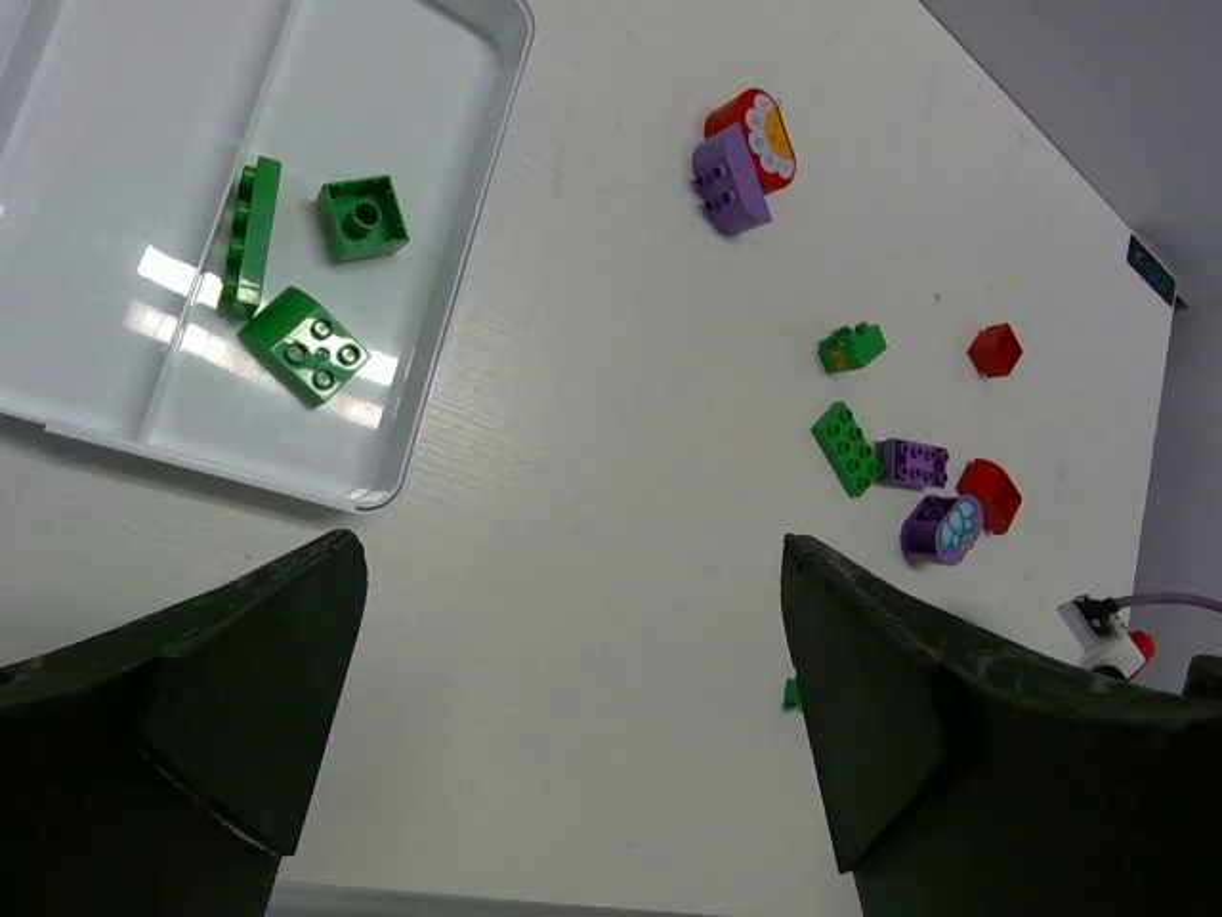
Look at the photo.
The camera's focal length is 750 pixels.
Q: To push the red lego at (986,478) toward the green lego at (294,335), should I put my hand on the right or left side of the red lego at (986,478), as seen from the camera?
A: right
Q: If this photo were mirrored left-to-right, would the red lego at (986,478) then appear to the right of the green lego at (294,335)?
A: no
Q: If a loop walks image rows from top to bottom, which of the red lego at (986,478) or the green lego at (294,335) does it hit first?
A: the green lego
